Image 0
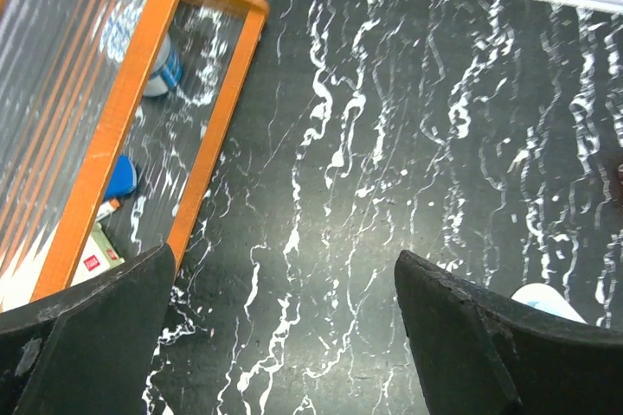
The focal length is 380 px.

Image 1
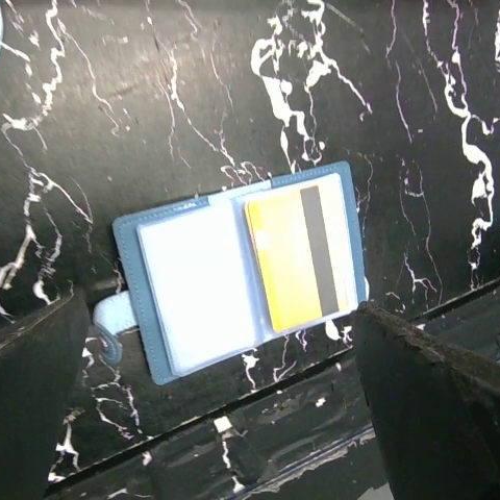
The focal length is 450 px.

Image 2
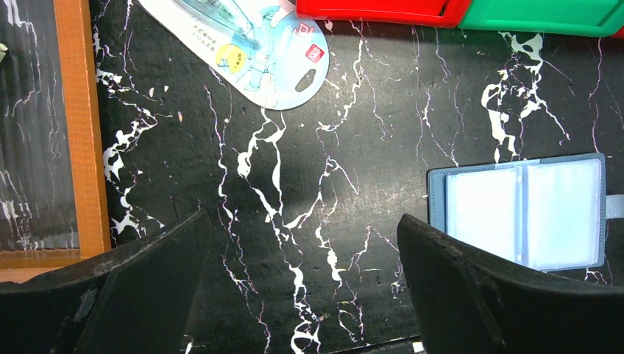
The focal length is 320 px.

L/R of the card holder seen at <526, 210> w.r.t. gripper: Right
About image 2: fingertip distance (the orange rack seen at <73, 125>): 8 inches
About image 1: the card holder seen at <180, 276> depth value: 10 inches
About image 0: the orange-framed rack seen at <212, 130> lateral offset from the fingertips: Left 3 inches
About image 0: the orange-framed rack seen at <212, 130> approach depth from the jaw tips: 10 inches
